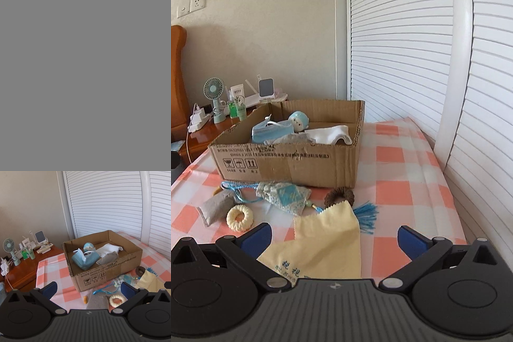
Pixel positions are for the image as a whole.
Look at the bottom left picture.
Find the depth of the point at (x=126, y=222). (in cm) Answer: ~55.9 centimeters
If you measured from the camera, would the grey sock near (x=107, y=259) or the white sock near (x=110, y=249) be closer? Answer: the grey sock
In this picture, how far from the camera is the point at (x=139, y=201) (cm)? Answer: ~41.7 centimeters
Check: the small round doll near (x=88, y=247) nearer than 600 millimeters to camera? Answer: yes
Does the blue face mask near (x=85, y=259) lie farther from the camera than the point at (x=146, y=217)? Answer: no
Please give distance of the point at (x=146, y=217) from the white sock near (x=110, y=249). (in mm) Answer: ~266 millimeters
